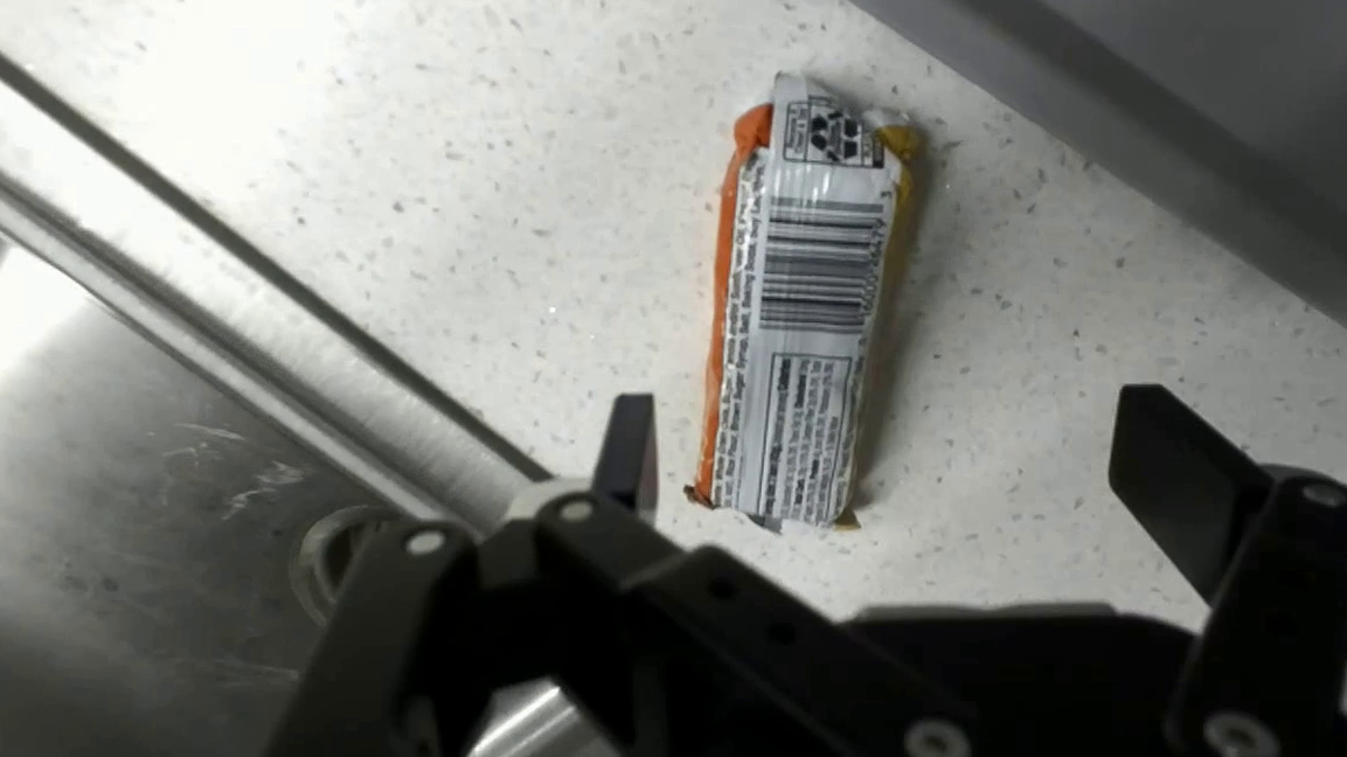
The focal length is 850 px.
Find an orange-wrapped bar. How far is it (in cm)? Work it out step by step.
Pixel: (802, 325)
Edges: (754, 521), (840, 98)
Apparent size = √((840 − 754)² + (521 − 98)²) = 432 px
Real size ≈ 10.9 cm
Distance from the camera = focal length × real size / apparent size = 850 × 10.9 / 432 = 21.4 cm
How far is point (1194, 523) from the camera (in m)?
0.131
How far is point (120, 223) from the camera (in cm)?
22.8
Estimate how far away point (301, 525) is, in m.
0.447
